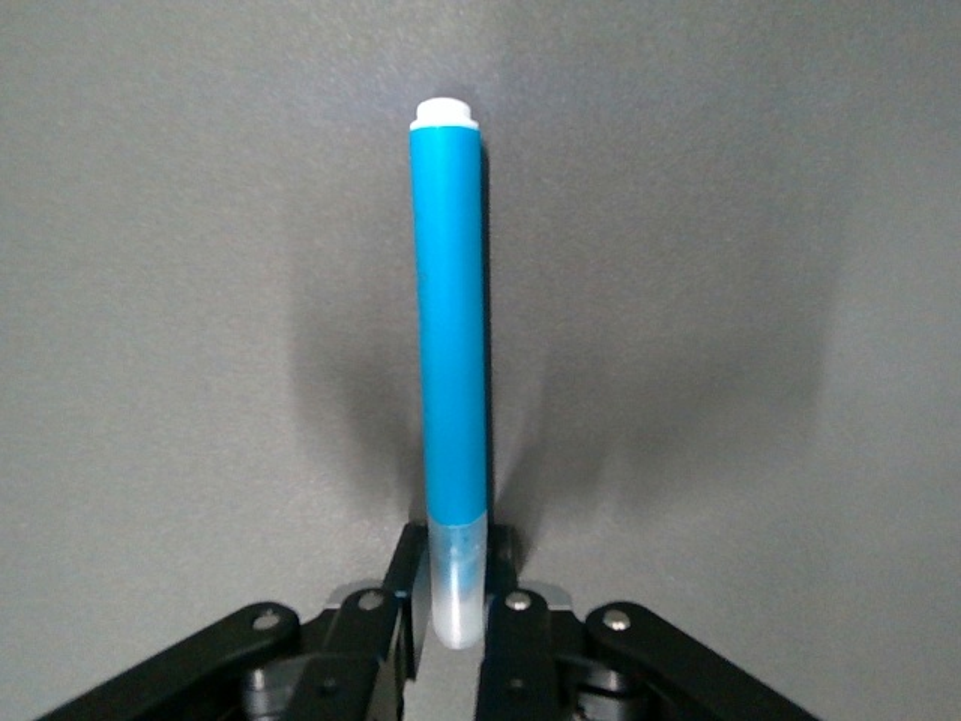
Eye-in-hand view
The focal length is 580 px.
The physical length of the blue marker at column 445, row 135 comes to roughly 5.2 inches.
To fit around the blue marker at column 445, row 135, the fingers should spread 0.6 inches.
Relative to the camera, the blue marker at column 445, row 135 sits at a depth of 4.6 inches.
